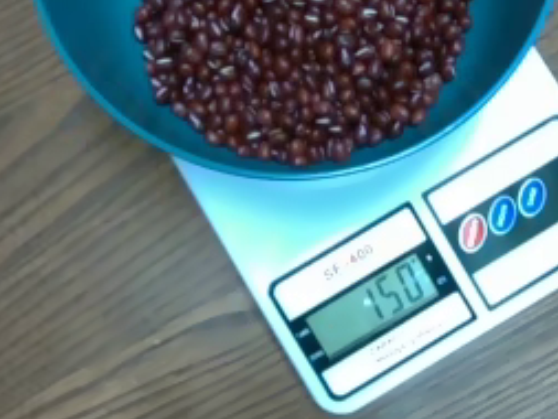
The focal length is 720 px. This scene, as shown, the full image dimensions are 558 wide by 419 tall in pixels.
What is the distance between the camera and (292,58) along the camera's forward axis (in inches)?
10.44

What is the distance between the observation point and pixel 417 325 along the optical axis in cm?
28.5

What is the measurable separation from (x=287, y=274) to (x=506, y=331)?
98 millimetres

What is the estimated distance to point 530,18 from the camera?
22.2 centimetres

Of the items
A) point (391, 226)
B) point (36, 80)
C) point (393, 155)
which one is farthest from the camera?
point (36, 80)

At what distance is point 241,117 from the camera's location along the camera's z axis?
0.880 ft

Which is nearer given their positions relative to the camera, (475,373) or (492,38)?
(492,38)

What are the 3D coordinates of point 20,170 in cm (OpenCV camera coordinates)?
(-11.3, -1.6, 32.9)

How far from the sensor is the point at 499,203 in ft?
0.95

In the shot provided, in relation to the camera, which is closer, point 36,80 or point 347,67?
point 347,67

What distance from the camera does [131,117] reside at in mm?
225

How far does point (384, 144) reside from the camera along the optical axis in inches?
10.49

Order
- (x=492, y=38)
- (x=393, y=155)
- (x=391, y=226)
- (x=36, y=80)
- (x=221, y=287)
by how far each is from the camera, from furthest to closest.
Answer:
(x=36, y=80) > (x=221, y=287) > (x=391, y=226) > (x=492, y=38) > (x=393, y=155)

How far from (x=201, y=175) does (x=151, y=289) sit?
0.06 metres

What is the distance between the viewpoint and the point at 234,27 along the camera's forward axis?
0.27 metres

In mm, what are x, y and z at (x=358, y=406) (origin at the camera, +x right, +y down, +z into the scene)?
(32, 80, 285)

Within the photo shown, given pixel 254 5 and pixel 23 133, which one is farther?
pixel 23 133

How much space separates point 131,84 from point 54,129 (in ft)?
0.28

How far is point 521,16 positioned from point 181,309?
179 mm

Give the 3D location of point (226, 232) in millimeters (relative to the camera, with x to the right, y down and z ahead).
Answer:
(-21, 10, 293)

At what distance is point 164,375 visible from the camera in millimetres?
307

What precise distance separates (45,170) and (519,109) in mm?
206

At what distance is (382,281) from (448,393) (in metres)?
0.06
